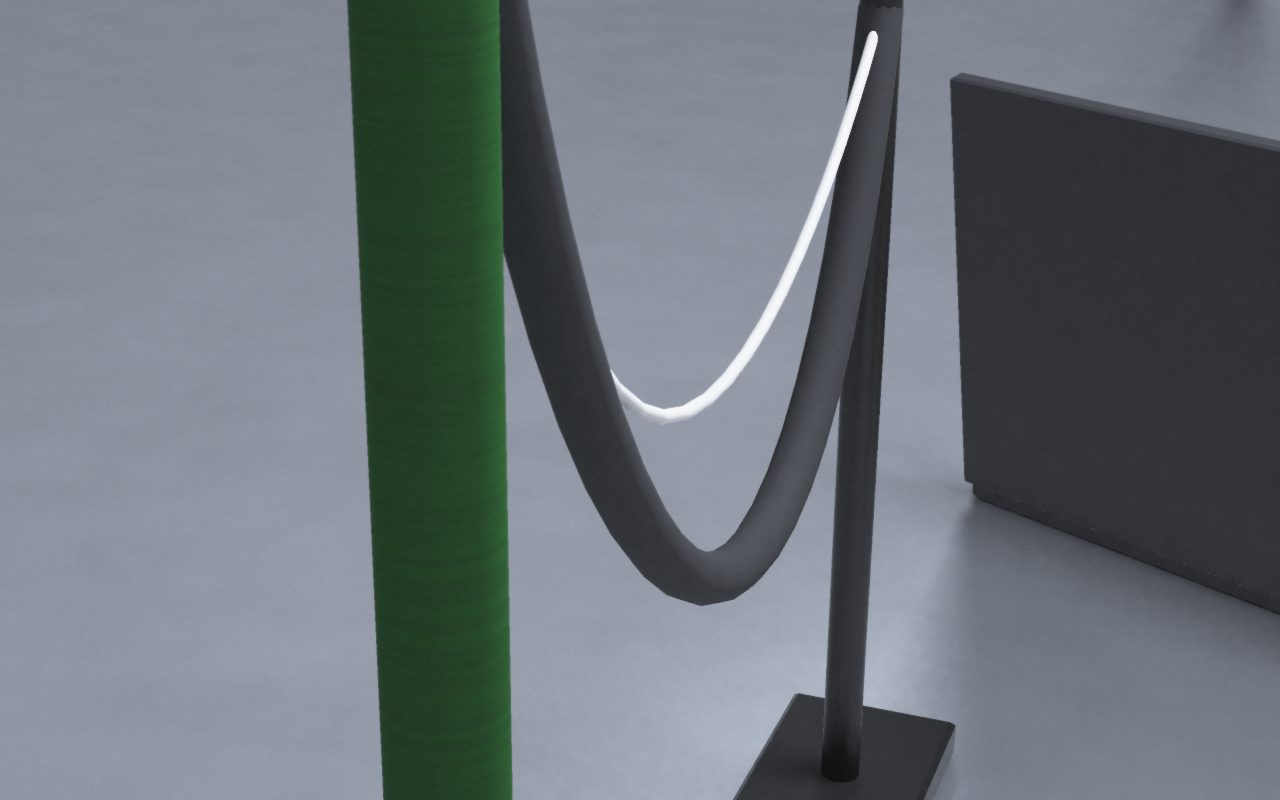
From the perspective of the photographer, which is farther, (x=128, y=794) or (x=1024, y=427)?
(x=1024, y=427)

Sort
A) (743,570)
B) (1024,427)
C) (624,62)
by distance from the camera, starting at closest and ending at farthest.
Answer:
(743,570)
(1024,427)
(624,62)

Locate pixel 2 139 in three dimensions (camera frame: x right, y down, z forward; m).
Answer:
(-0.470, -0.192, 1.513)

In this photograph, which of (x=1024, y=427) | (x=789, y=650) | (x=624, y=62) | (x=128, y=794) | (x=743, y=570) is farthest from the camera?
(x=624, y=62)

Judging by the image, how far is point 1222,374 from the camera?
32.07 inches

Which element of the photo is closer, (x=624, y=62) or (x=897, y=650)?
(x=897, y=650)

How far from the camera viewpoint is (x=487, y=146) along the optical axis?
0.321m

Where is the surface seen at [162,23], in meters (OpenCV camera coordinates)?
(-0.440, -0.347, 1.890)

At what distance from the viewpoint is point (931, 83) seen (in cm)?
170.0

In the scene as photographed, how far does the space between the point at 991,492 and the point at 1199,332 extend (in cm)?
15.5

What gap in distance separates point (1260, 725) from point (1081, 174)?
0.743 ft

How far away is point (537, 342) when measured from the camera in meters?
0.390

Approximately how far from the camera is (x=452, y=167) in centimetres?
31.8

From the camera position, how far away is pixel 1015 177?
2.788 ft

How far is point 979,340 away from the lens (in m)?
0.903

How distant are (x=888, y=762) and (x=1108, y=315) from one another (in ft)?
0.766

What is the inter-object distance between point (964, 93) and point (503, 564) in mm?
546

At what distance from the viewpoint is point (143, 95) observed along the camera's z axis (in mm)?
1639

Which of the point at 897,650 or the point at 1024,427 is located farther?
the point at 1024,427

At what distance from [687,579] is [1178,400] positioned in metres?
0.415

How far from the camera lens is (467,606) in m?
0.347

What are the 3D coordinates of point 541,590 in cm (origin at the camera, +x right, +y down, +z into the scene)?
(-4.1, 8.0, 86.1)

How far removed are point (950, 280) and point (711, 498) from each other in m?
0.348
